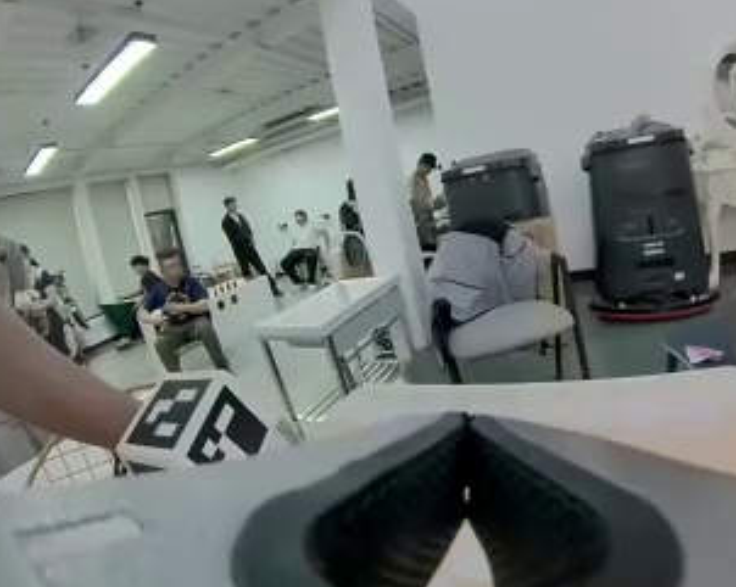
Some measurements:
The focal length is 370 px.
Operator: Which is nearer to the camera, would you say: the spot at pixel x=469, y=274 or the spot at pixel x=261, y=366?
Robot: The spot at pixel x=469, y=274 sits closer.
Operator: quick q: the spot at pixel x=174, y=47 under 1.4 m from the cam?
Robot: no
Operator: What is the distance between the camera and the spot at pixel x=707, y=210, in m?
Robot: Around 1.50 m.
